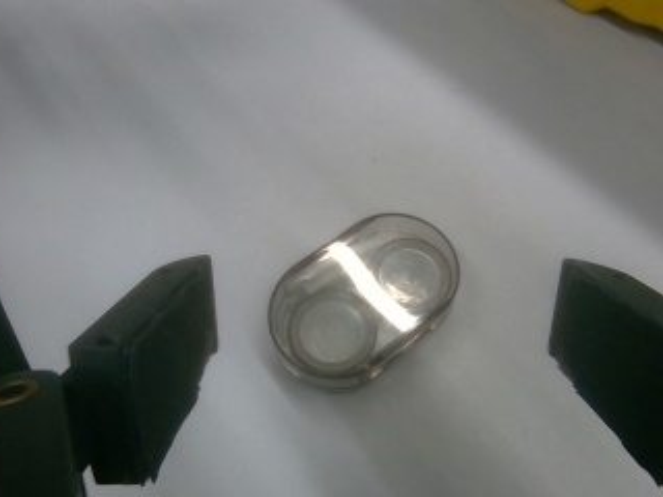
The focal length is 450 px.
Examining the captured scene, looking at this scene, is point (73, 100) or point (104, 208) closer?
point (104, 208)

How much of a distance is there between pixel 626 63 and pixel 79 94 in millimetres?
250

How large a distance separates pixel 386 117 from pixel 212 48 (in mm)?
93

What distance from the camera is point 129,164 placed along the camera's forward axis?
0.185m

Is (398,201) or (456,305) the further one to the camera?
(398,201)

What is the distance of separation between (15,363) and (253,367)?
79 mm

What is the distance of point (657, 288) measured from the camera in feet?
0.495

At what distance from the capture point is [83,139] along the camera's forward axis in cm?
19.3

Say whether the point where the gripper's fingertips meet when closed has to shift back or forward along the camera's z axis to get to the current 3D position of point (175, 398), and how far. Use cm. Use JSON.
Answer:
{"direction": "back", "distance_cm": 3.2}

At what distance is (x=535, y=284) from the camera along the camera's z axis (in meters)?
0.153

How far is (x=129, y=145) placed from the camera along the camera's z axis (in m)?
0.190

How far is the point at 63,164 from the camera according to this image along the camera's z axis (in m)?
0.187

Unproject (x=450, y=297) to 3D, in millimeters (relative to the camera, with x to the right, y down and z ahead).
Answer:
(36, 15, 135)

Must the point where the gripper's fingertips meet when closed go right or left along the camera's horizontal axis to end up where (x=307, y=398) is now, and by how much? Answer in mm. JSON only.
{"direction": "left", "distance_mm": 18}

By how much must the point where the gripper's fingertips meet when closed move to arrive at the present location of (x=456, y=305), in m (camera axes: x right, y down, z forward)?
(0.031, 0.011, 0.039)

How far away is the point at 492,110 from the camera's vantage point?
7.53 inches

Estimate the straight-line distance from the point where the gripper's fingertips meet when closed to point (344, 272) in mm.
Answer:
28

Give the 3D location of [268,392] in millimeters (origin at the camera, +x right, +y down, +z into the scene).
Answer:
(-20, 45, 141)

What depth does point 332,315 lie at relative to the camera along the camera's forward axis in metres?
0.132

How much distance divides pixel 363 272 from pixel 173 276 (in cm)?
6.5

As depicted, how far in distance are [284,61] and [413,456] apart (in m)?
0.175

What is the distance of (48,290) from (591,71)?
0.241 m

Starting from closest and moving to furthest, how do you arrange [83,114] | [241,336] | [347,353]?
[347,353]
[241,336]
[83,114]

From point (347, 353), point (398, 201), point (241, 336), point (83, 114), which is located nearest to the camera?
point (347, 353)

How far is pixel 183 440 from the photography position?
135mm

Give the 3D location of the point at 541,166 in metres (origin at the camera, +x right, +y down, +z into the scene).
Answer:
(0.084, -0.032, 0.176)

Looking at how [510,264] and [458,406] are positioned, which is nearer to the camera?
[458,406]
